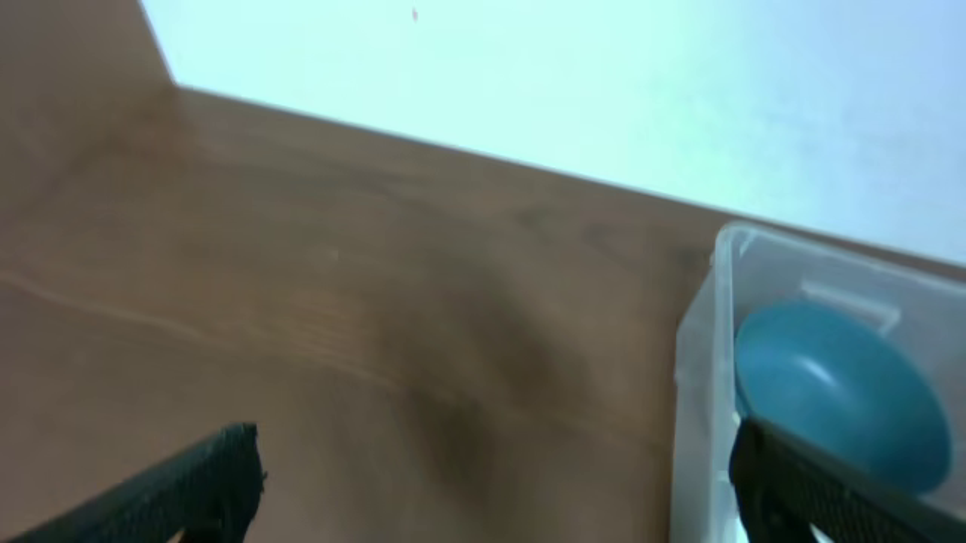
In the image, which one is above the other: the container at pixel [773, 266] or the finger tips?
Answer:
The container at pixel [773, 266] appears above the finger tips in the image.
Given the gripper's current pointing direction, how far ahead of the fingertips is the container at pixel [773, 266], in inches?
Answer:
Looks like 13.1 in.
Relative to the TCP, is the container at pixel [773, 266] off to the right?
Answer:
yep
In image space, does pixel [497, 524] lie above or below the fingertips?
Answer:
In the photo, pixel [497, 524] is below the fingertips.
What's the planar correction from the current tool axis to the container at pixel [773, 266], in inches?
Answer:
Move 10.4 in right and 4.7 in down.
